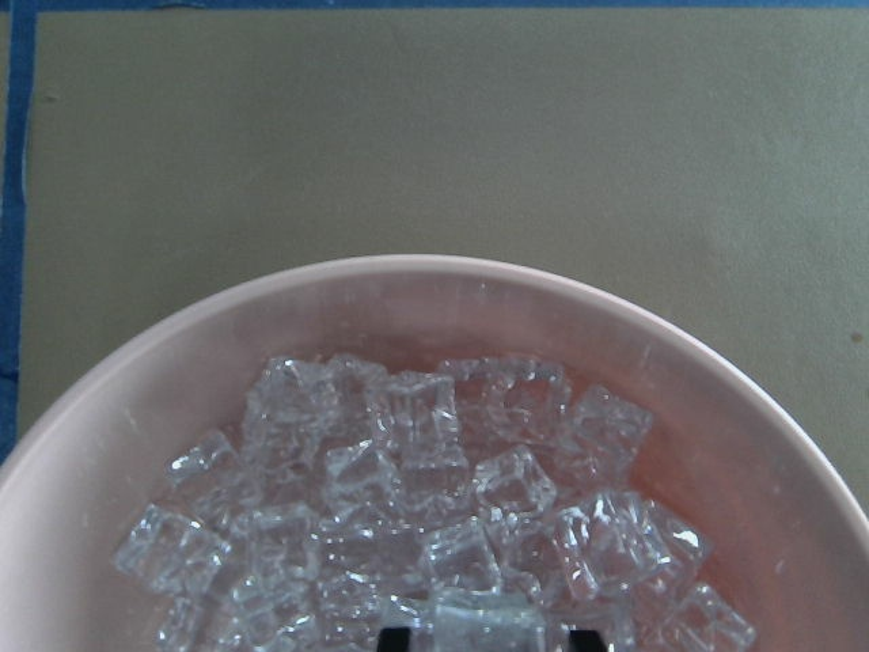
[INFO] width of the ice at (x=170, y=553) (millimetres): 26
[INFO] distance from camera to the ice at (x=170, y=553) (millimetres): 177
